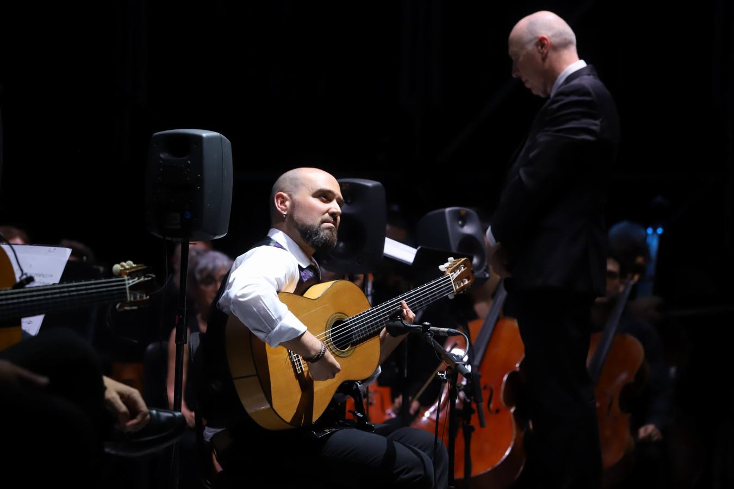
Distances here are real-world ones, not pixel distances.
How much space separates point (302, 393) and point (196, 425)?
424 millimetres

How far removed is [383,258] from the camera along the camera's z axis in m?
8.03

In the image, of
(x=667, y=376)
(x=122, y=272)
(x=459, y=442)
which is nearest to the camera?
(x=122, y=272)

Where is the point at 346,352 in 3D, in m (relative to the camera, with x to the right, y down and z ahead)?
(-0.09, 0.44, 6.22)

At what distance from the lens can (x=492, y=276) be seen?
987 centimetres

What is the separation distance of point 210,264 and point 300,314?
143 inches

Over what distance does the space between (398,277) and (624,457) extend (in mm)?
1664

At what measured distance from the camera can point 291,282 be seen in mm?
6027

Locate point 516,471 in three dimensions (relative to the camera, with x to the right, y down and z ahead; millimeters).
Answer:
(787, 1200, 8055)

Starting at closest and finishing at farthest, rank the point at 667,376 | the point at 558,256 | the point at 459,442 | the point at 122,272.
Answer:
the point at 122,272 → the point at 558,256 → the point at 459,442 → the point at 667,376

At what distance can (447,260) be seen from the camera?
7.70 metres

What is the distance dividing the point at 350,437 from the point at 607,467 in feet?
10.7

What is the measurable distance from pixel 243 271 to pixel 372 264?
182 cm

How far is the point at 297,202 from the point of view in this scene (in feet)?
20.9

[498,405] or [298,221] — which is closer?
[298,221]

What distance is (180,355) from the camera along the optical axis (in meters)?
5.72

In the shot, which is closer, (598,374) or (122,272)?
(122,272)

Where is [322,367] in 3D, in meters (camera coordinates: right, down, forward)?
(-0.16, 0.44, 5.52)

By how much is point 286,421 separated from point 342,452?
24cm

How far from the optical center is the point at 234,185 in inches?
516

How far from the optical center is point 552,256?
5941mm

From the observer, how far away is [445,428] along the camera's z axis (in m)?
7.95

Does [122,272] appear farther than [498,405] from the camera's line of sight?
No
